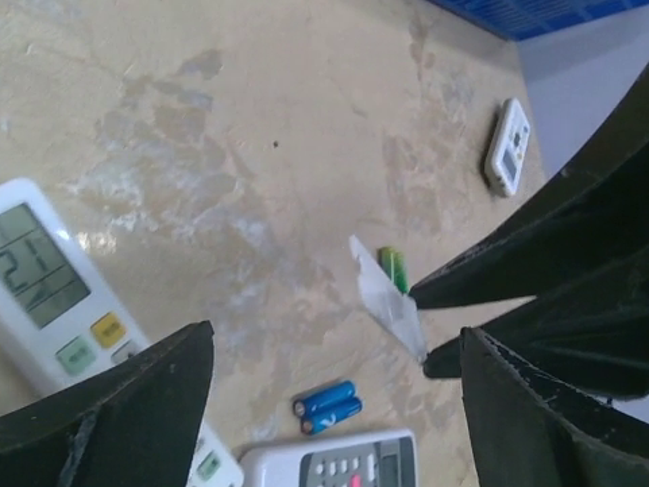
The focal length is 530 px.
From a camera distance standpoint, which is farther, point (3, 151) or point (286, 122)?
point (286, 122)

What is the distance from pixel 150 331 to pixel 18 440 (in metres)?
0.157

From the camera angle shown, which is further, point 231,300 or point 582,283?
point 231,300

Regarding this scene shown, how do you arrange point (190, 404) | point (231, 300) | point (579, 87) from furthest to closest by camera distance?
point (579, 87) > point (231, 300) > point (190, 404)

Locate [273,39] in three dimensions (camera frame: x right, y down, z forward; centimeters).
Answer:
(-3.0, -12.2, 32.0)

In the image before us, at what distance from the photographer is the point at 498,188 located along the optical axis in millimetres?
520

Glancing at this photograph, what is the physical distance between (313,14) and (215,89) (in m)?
0.118

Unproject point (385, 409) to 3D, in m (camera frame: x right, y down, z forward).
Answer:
(0.040, 0.108, 0.338)

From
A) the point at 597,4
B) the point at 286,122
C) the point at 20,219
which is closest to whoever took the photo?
the point at 20,219

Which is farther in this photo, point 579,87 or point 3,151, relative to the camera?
point 579,87

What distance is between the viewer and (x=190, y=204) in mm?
255

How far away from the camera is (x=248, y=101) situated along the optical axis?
0.295 meters

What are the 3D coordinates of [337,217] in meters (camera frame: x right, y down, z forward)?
(0.009, -0.016, 0.336)

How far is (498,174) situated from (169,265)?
0.369 meters

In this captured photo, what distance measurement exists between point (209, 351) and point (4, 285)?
75 millimetres

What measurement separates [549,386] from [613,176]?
0.292 ft

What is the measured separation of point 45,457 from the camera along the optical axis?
72 mm

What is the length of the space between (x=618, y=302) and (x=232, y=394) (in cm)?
17.6

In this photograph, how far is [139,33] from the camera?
250 mm

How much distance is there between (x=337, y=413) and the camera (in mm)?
289

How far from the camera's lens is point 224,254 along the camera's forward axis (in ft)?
0.866

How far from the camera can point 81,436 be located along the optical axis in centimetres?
8.1

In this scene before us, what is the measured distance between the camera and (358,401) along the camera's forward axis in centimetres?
30.4
